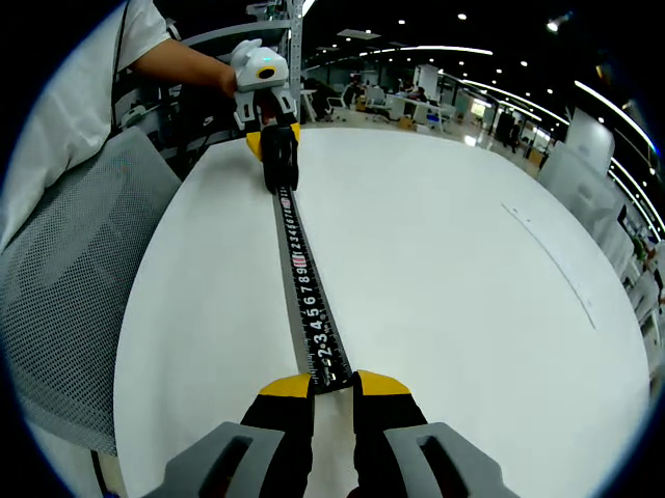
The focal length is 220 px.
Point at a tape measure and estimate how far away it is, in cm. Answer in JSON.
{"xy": [328, 365], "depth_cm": 11.8}
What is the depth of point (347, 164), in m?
0.37
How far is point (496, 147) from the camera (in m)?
3.40
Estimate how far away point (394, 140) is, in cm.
53.2
